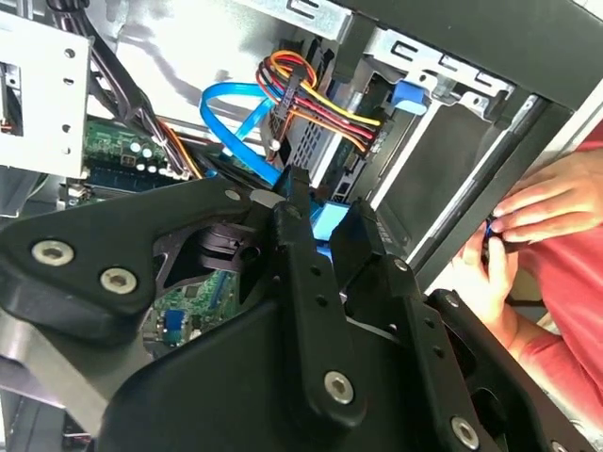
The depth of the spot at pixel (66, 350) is 2.4 inches.
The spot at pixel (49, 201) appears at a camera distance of 13.2 inches.
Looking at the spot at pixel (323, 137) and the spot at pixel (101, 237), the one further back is the spot at pixel (323, 137).
